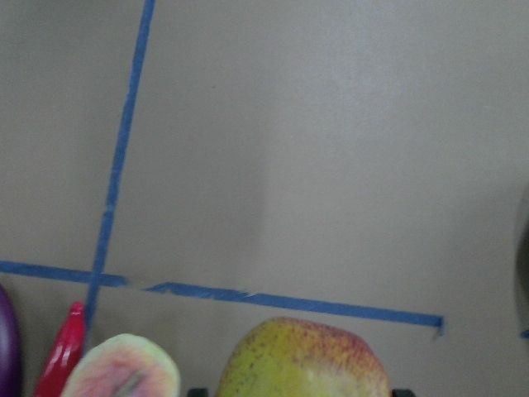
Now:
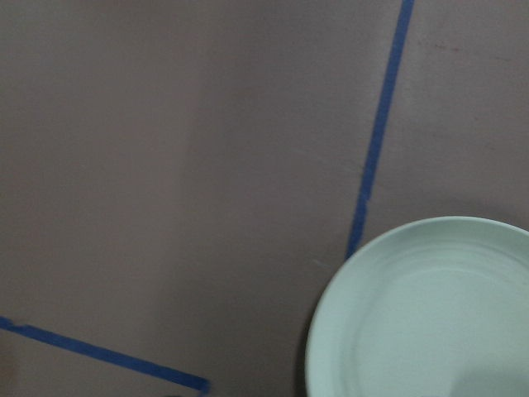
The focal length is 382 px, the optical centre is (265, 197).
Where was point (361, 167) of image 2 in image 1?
out of view
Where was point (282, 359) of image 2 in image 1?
[500, 288]
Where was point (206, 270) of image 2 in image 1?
[421, 220]
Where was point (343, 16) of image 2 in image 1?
out of view
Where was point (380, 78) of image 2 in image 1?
out of view
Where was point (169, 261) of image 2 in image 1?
[386, 217]
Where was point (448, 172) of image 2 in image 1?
out of view
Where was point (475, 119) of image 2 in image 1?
out of view
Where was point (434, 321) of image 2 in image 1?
out of view
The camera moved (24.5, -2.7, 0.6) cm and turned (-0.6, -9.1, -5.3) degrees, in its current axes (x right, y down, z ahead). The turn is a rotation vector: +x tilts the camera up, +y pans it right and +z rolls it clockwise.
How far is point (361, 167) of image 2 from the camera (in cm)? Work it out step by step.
Same point in image 1: out of view, so can't triangulate
Depth by eye ≈ 32.1 cm
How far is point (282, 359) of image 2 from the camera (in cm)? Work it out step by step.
Same point in image 1: (500, 288)
Lens distortion: small
Corrected for the turn = (500, 288) rotated by (0.6, 9.1, 5.3) degrees = (582, 321)
Parallax in x = 582 − 282 = 300 px
Pixels from centre = 582 − 265 = 317 px
Depth = (focal length × move right − pixels from centre × move ahead) ÷ parallax = (382 × 24.5 − 317 × 0.6) ÷ 300 = (9359 − 190.2) ÷ 300 = 9168.8 ÷ 300 = 30.6 cm
